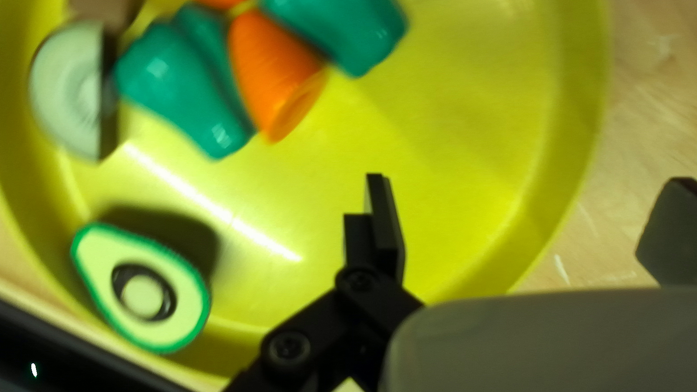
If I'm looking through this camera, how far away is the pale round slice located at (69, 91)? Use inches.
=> Approx. 6.5 inches.
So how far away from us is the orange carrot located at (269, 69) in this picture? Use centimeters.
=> Approx. 16.6 centimeters.
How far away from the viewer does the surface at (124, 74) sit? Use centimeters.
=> Approx. 16.5 centimeters.
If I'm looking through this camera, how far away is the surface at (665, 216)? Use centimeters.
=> Approx. 14.2 centimeters.
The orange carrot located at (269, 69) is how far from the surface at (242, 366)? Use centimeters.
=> Approx. 15.1 centimeters.
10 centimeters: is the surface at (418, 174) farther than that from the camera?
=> Yes.
